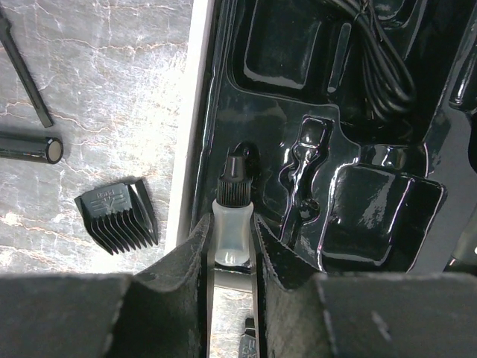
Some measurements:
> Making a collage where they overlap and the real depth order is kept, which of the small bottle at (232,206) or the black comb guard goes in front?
the small bottle
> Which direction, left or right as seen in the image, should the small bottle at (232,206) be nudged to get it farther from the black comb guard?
right
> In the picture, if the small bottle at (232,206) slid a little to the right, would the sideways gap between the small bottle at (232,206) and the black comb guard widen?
yes
